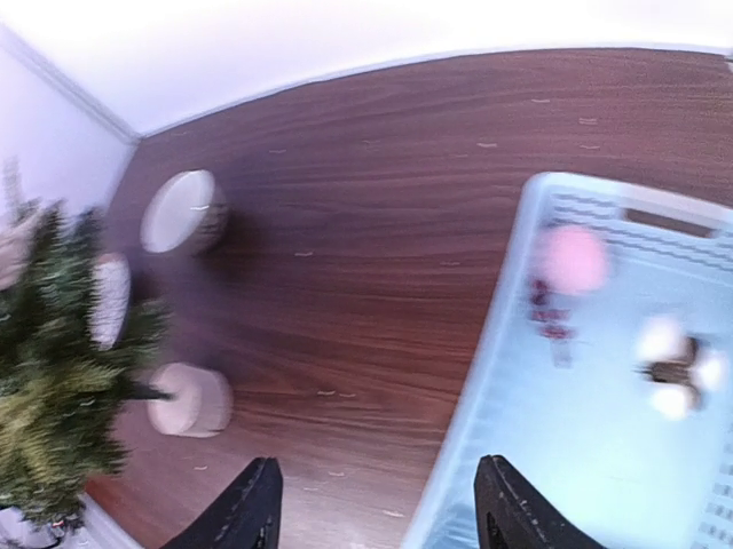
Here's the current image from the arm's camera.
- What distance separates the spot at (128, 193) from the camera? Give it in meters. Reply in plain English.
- The spot at (128, 193) lies at roughly 0.647 m from the camera.
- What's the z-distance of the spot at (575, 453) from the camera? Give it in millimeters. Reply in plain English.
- The spot at (575, 453) sits 240 mm from the camera.
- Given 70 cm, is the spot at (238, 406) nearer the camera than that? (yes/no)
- yes
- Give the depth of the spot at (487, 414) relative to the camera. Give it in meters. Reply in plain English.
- The distance from the camera to the spot at (487, 414) is 0.265 m.
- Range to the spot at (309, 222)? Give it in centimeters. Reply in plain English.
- The distance between the lens and the spot at (309, 222) is 42.4 cm.
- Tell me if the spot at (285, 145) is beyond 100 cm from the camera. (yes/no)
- no
